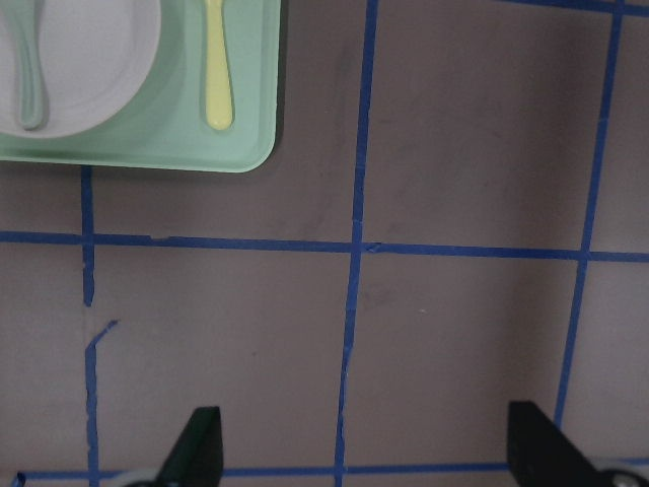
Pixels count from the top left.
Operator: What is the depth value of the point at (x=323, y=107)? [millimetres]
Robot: Estimated at 425 mm.
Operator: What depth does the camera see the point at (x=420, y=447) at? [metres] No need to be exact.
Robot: Close to 0.50 m.
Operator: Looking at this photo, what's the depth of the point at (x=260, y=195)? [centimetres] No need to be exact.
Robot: About 43 cm.
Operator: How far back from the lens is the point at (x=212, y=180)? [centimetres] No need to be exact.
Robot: It's 42 cm away.
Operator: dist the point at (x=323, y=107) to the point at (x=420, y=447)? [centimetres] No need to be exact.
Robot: About 36 cm apart.
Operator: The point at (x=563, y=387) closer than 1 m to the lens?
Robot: yes
